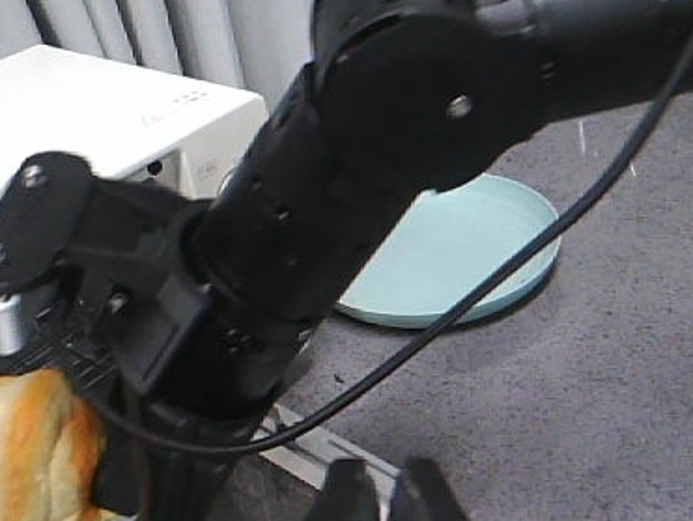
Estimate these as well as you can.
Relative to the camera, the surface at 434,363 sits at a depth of 23.6 in.
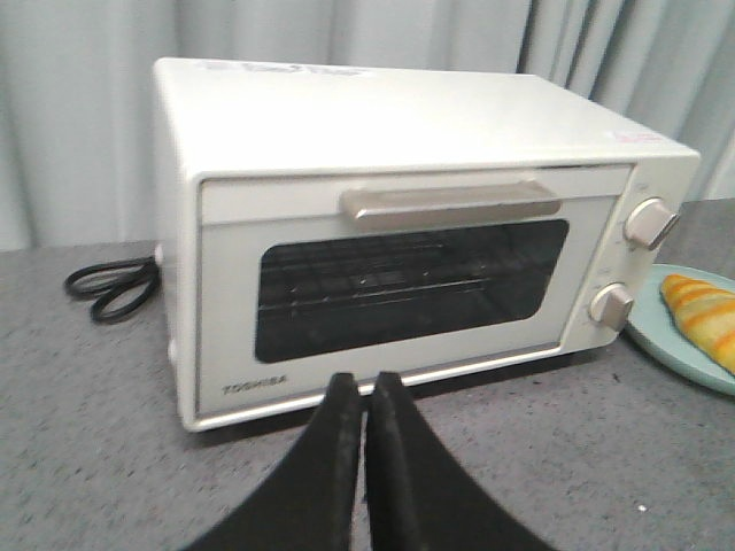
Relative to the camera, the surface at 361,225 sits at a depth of 11.6 in.
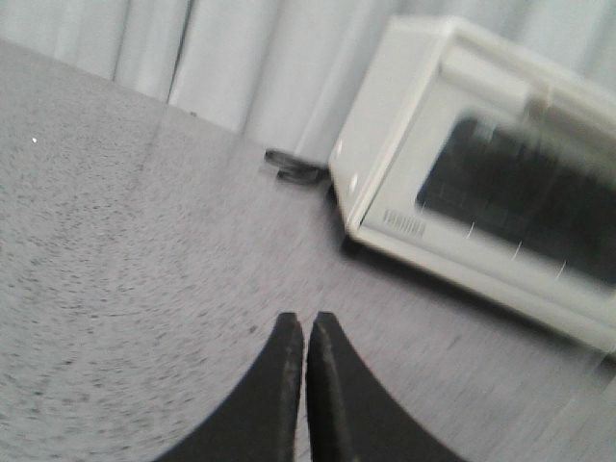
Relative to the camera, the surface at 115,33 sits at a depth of 23.2 in.
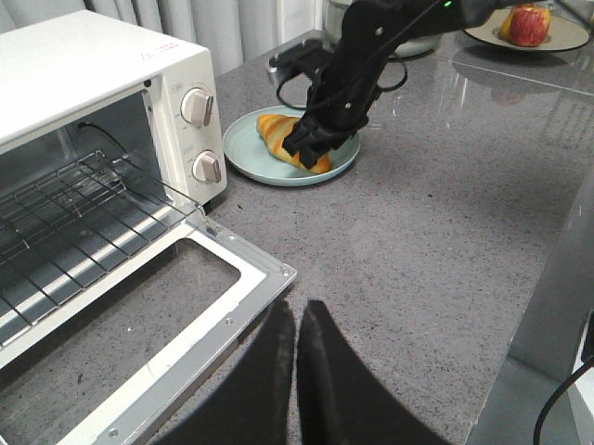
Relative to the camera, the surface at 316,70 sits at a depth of 20.7 in.
